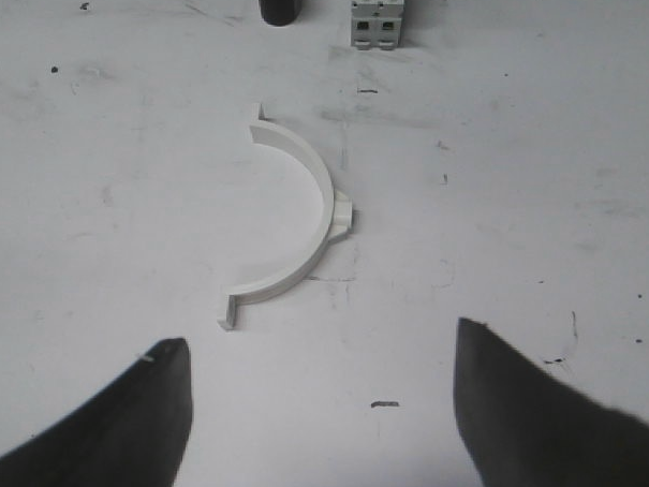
**Question:** What's the distance from my viewpoint to the surface at (446,319)? Reply in plain English.
**Answer:** 31.4 centimeters or so.

**Question:** How far back from the lens is the surface at (504,223)? Reply in plain English.
**Answer:** Around 33.8 centimeters.

**Question:** How much further away from here is the surface at (255,63) than the surface at (269,362)? Reply in plain English.
**Answer:** Around 8.7 centimeters deeper.

